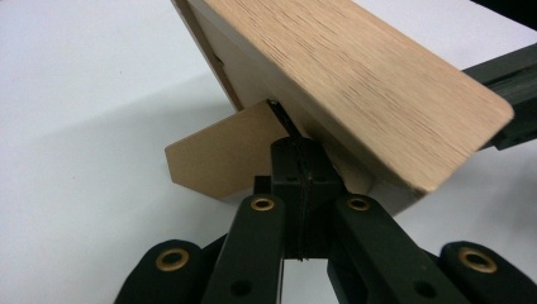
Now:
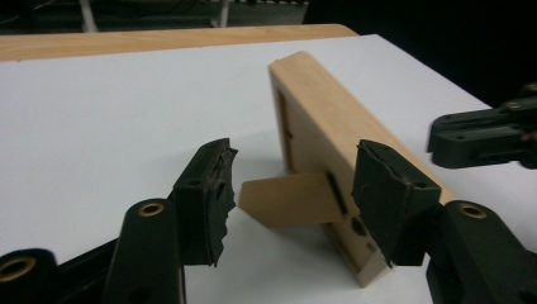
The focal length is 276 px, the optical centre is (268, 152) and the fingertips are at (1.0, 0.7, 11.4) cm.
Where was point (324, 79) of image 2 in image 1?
out of view
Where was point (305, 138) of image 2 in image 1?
[238, 61]
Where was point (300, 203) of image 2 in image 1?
[247, 156]
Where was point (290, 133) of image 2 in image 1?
[219, 58]
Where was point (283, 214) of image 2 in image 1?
[230, 177]
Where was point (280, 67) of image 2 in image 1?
out of view
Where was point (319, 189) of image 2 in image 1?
[266, 129]
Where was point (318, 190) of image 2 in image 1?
[265, 131]
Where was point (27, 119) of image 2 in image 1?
out of view
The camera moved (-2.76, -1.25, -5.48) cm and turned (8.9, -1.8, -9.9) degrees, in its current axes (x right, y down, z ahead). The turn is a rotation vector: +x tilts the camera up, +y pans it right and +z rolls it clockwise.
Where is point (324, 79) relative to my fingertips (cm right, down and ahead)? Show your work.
Same point in image 1: out of view, so can't triangulate
Depth ≈ 15.6 cm
Right of the camera = (x − centre x) × depth ÷ focal length = (324 − 268) × 15.6 ÷ 276 = 3.2 cm
Down from the camera = (y − centre y) × depth ÷ focal length = (79 − 152) × 15.6 ÷ 276 = -4.1 cm
Offset = (right, down, depth) − fingertips = (3.2, -4.1, 15.6) − (1.0, 0.7, 11.4) = (2.2, -4.8, 4.2) cm
Would closing now pinch that exact spot? no
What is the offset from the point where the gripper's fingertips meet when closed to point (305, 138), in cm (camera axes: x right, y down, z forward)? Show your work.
Same point in image 1: (238, 61)
Lens distortion: small
Without the rotation = (238, 61) rotated by (-8.9, 1.8, 9.9) degrees = (260, 104)
Parallax in x = 260 − 305 = -45 px
Pixels from centre = 260 − 268 = -8 px
Depth = (focal length × move right − pixels from centre × move ahead) ÷ parallax = (276 × (-2.76) − (-8) × (-5.48)) ÷ (-45) = (-761.76 − 43.84) ÷ (-45) = -805.6 ÷ (-45) = 17.9 cm
Right of the camera = (x − centre x) × depth ÷ focal length = (305 − 268) × 17.9 ÷ 276 = 2.4 cm
Down from the camera = (y − centre y) × depth ÷ focal length = (138 − 152) × 17.9 ÷ 276 = -0.9 cm
Offset = (right, down, depth) − fingertips = (2.4, -0.9, 17.9) − (1.0, 0.7, 11.4) = (1.4, -1.6, 6.5) cm
Would closing now pinch that exact spot? no
